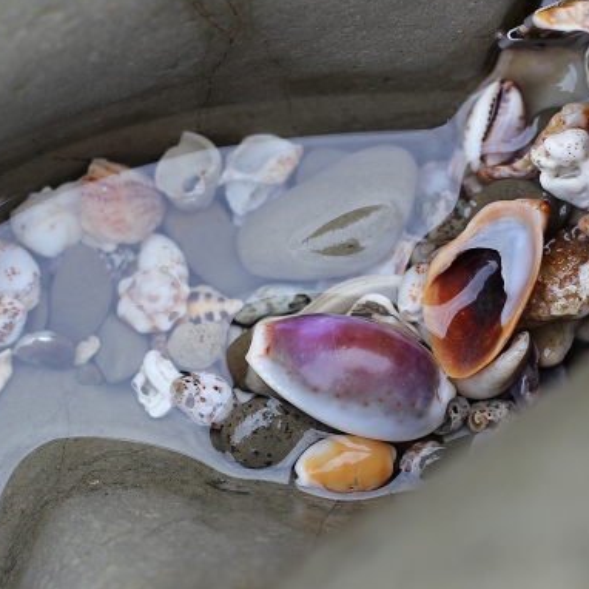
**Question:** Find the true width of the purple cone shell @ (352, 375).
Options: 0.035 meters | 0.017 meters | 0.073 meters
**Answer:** 0.017 meters

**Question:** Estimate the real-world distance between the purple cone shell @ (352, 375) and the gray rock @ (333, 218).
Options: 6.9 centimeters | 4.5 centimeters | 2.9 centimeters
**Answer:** 2.9 centimeters

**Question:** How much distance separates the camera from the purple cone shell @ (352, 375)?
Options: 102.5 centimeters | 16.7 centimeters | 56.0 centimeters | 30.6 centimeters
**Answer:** 16.7 centimeters

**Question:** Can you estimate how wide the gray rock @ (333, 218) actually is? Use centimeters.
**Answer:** 1.7 centimeters

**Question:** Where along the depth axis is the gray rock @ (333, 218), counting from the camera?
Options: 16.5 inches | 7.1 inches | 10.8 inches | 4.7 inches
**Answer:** 7.1 inches

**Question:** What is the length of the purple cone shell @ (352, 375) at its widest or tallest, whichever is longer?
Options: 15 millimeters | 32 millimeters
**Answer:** 32 millimeters

